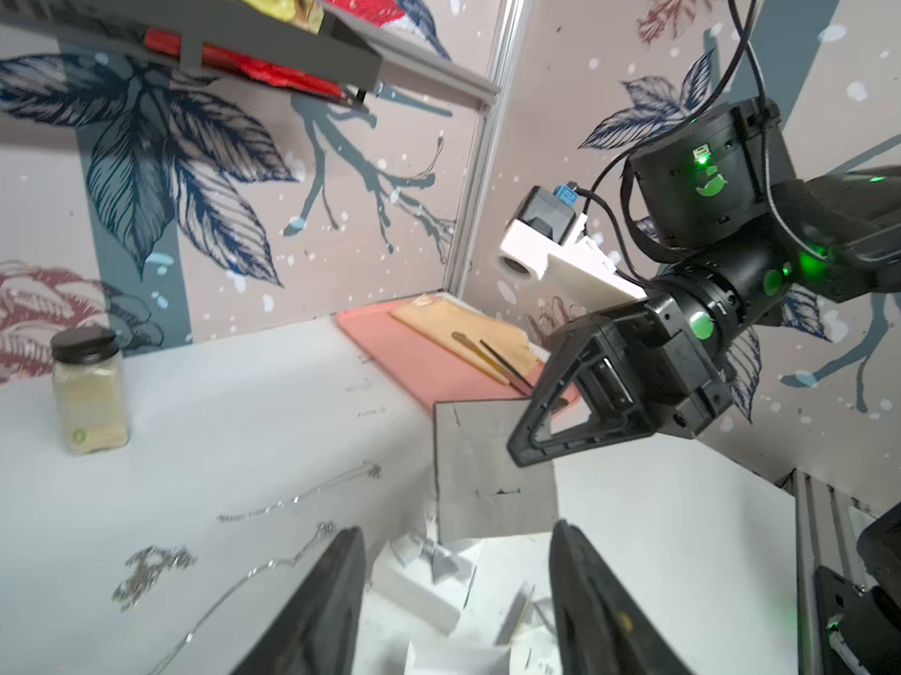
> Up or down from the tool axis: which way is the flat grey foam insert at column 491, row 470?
down
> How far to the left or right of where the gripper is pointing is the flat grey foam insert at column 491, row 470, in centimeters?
right 2.0 cm
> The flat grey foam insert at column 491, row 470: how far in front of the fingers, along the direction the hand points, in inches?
3.7 in
